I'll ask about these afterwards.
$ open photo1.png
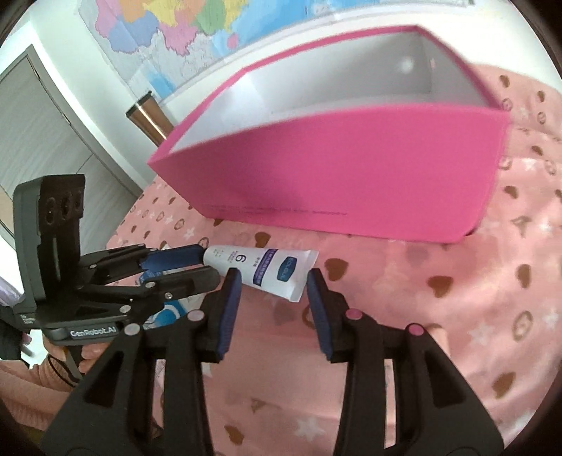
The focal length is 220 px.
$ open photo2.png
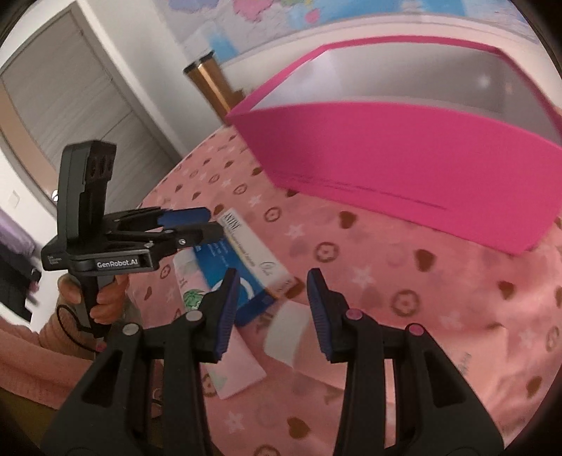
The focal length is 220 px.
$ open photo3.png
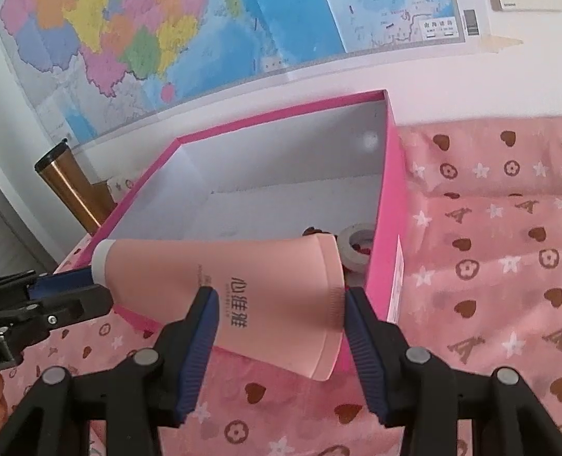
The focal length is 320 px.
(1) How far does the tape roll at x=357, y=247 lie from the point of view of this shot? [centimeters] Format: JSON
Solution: {"result_cm": 28.7}
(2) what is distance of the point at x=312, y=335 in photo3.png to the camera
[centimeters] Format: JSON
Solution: {"result_cm": 11.8}
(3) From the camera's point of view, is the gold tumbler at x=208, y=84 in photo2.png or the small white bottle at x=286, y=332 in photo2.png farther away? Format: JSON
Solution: {"result": "gold tumbler"}
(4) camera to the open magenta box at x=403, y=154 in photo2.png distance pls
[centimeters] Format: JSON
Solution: {"result_cm": 11.1}
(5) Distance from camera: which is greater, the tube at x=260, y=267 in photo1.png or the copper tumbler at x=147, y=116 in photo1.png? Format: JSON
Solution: {"result": "copper tumbler"}
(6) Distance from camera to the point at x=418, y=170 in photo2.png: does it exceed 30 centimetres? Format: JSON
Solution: {"result": false}
